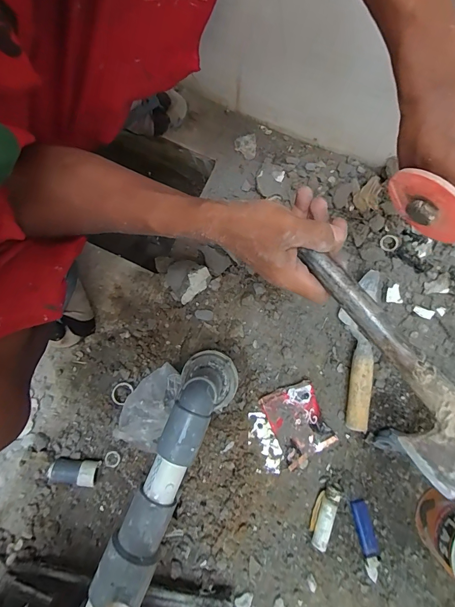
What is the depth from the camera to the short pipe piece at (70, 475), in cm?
51.1
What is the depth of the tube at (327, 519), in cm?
50.6
